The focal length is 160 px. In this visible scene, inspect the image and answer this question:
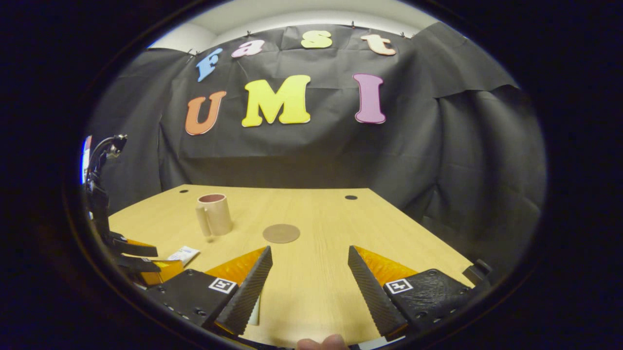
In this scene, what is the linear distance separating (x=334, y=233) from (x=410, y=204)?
1.943ft

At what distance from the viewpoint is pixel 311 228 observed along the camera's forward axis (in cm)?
36.8

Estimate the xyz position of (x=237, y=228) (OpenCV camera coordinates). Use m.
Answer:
(-0.192, 0.140, 0.346)

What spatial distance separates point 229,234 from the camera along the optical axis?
12.18 inches

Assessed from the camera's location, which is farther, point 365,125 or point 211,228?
point 365,125

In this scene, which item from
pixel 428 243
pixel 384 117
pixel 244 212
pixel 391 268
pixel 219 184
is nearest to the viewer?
pixel 391 268

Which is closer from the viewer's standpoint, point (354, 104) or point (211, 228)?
point (211, 228)

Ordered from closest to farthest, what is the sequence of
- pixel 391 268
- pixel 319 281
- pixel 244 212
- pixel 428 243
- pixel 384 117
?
1. pixel 391 268
2. pixel 319 281
3. pixel 428 243
4. pixel 244 212
5. pixel 384 117

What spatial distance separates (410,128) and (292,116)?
590mm

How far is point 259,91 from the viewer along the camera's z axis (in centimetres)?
69.1

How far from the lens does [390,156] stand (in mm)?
682

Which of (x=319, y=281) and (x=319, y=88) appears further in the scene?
(x=319, y=88)

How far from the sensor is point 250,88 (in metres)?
0.692

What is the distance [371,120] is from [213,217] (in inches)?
28.66

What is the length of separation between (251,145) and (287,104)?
294mm

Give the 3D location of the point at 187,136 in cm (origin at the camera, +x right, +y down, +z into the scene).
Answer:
(-82.9, -32.4, 73.9)

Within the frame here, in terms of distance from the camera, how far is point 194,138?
0.736m

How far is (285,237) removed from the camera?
0.321m

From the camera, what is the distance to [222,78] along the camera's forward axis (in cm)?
70.2

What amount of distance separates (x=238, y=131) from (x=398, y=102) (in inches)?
33.37

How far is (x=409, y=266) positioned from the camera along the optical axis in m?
0.199

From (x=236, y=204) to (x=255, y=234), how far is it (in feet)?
0.761

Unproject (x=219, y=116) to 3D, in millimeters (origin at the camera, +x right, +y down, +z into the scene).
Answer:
(-541, -413, 721)
